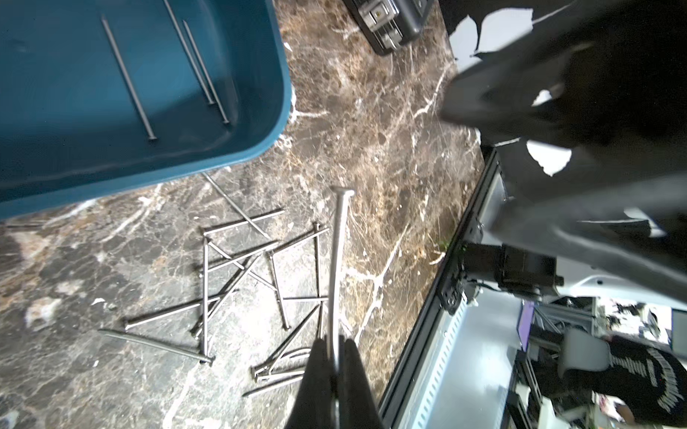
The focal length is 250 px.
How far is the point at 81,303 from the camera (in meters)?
0.15

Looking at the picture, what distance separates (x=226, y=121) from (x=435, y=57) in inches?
15.40

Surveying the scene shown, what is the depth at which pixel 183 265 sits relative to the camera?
0.18 m

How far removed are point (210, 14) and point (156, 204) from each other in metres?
0.14

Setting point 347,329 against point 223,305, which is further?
point 347,329

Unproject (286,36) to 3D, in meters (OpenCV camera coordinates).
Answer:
(-0.055, -0.162, 0.237)

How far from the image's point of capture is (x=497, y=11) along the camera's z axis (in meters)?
0.47

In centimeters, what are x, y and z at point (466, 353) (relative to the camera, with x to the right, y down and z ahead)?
(25.1, 26.6, 52.0)

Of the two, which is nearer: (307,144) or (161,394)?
(161,394)

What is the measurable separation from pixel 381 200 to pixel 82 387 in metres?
0.30

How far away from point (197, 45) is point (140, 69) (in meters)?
0.04

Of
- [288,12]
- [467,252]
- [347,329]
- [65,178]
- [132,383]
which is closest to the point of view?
[65,178]

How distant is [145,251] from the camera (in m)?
0.17

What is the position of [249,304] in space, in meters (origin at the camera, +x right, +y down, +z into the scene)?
(-0.082, 0.073, 0.216)

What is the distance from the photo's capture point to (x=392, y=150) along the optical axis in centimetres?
35.2

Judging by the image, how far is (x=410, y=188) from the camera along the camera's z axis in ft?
1.25

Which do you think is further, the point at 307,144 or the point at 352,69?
the point at 352,69

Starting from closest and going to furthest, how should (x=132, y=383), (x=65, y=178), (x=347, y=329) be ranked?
1. (x=65, y=178)
2. (x=132, y=383)
3. (x=347, y=329)

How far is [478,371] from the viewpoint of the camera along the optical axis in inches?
22.02

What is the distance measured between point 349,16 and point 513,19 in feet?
1.22

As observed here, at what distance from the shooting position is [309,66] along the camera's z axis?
256mm

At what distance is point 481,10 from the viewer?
476mm

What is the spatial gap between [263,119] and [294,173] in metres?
0.07
